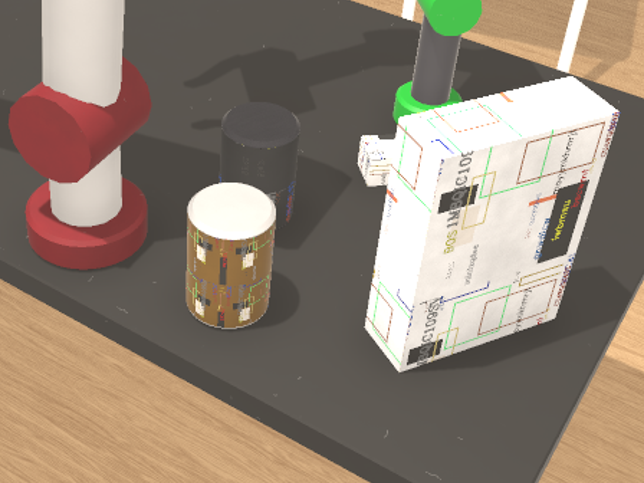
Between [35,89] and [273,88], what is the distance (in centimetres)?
40.5

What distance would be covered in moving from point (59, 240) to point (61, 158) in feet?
0.29

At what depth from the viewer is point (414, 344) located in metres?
0.87

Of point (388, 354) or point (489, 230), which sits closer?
point (489, 230)

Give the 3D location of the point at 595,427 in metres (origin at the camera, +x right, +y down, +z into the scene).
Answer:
(0.452, 0.306, 1.778)

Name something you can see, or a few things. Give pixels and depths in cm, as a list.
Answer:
- box (485,217): 81.1 cm
- can (229,255): 84.6 cm

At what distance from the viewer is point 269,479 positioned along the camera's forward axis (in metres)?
1.63

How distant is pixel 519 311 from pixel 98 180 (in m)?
0.39

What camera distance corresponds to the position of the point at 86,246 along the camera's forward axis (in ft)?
3.03

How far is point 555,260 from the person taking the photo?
0.90 metres

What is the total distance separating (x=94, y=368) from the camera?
69.36 inches

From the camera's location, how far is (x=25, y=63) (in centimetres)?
120.4

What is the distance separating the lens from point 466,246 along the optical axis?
0.82 meters

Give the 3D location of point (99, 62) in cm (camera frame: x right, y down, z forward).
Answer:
(-18.1, -14.6, 82.9)

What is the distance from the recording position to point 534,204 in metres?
0.83

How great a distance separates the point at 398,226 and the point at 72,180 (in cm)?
28.3
